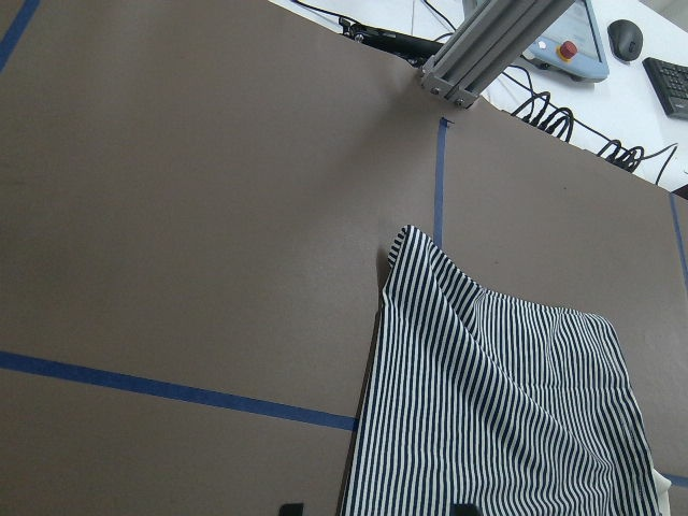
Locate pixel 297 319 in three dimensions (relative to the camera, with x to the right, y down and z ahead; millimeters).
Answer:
(-38, 48, 405)

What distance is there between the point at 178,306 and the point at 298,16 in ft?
1.13

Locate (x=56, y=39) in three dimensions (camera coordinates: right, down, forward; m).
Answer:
(-0.234, -0.180, 0.404)

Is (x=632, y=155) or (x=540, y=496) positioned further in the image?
(x=632, y=155)

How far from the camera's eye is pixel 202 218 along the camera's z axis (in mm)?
403

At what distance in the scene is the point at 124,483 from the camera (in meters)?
0.32

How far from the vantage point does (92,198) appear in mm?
371

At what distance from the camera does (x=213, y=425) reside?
0.35 m

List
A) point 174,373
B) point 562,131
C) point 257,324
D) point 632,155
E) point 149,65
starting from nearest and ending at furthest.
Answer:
point 174,373
point 257,324
point 149,65
point 562,131
point 632,155

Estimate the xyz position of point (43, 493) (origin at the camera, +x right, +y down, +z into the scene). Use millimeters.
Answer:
(-179, 139, 296)

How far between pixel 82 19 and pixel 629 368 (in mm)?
646

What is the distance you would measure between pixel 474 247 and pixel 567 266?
0.434 feet

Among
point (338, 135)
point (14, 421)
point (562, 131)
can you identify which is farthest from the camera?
point (562, 131)

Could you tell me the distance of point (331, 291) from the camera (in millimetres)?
428

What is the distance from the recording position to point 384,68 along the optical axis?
561mm

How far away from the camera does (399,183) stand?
509mm

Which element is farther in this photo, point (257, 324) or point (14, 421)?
point (257, 324)

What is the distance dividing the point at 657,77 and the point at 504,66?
757mm

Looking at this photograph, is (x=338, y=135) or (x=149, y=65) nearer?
(x=149, y=65)

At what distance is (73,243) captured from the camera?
35.4 cm

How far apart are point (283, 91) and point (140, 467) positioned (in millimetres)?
348

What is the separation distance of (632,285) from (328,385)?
1.423 feet

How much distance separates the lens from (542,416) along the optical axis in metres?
0.46
